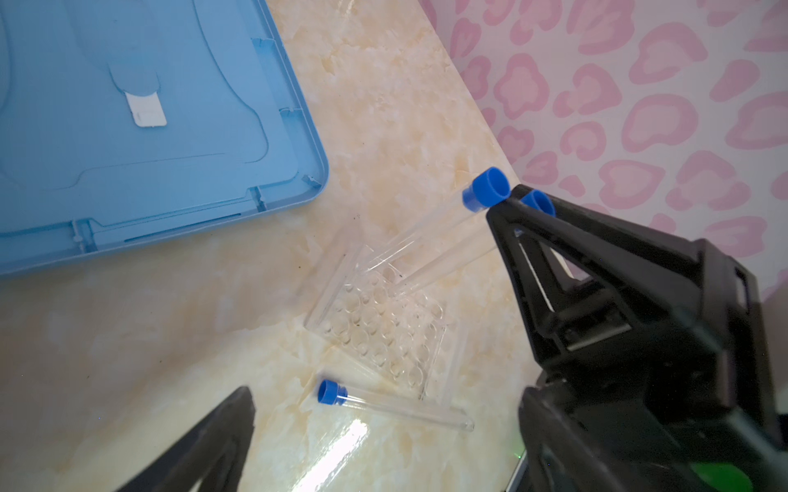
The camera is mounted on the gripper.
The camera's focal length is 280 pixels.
Query: Viewing this image upside down (turned, not mirrored), which side of the test tube at pixel <351, 397> is the blue lid at pixel <488, 190> on, right or left?
[A] left [B] right
Result: A
Query: To make the blue lid at pixel <488, 190>'s bounding box enclose the test tube at pixel <351, 397> as well, do you extend it on the left or right side?
[A] left [B] right
Result: A
